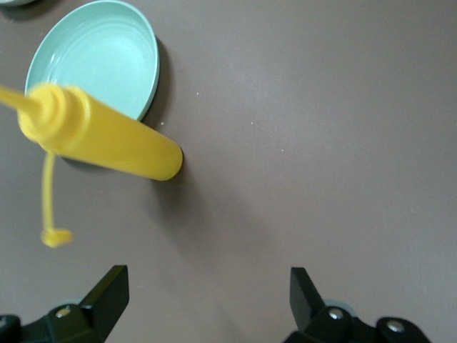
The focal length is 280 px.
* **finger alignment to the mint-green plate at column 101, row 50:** left 16 cm, up 20 cm
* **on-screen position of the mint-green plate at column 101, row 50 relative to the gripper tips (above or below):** above
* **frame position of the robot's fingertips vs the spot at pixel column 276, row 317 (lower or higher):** higher
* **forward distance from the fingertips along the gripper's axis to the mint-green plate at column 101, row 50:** 22 cm
